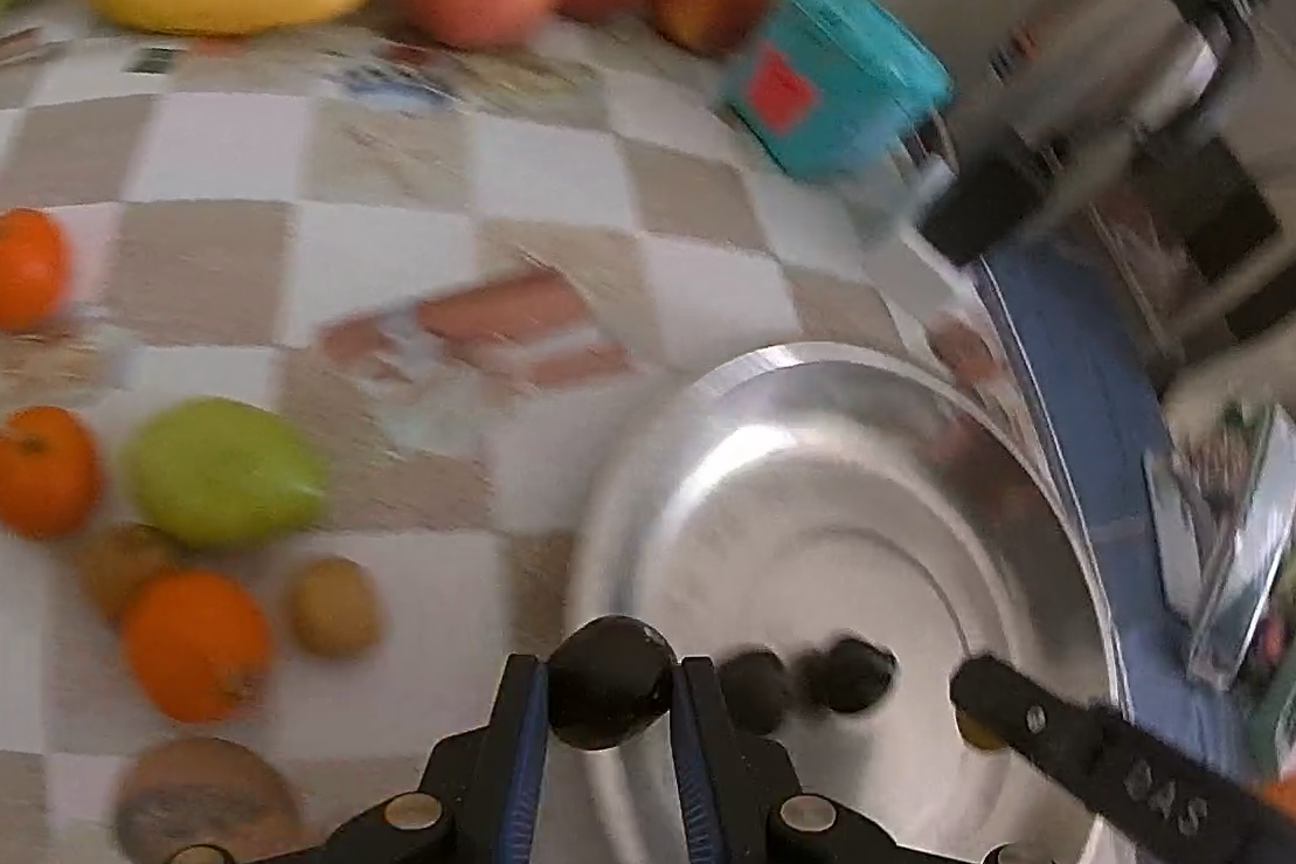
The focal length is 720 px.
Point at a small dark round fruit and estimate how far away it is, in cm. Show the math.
Pixel: (609, 678)
Endpoints: (611, 615), (611, 747)
Size in the image = 747 − 615 = 132 px
Real size ≈ 2.4 cm
Depth = focal length × real size / size in the image = 720 × 2.4 / 132 = 13.1 cm
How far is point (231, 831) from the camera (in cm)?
15.0
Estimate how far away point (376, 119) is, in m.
0.255
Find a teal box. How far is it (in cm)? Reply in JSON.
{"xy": [834, 91], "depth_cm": 29.0}
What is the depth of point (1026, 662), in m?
0.260
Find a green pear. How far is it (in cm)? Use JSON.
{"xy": [227, 471], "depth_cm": 15.7}
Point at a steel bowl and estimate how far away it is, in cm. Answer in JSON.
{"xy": [834, 424], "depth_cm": 26.2}
